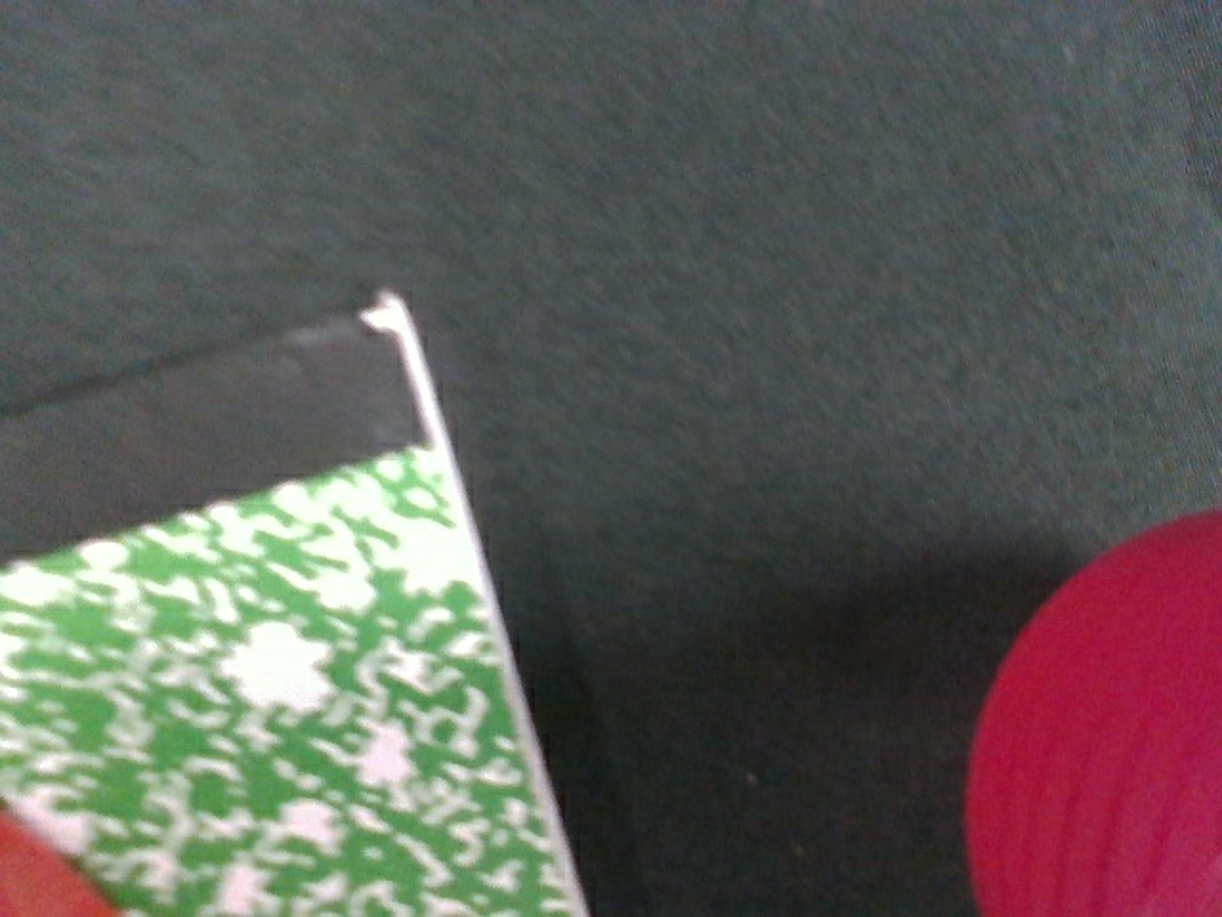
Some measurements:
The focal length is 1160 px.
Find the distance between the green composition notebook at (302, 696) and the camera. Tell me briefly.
Close to 0.139 m.
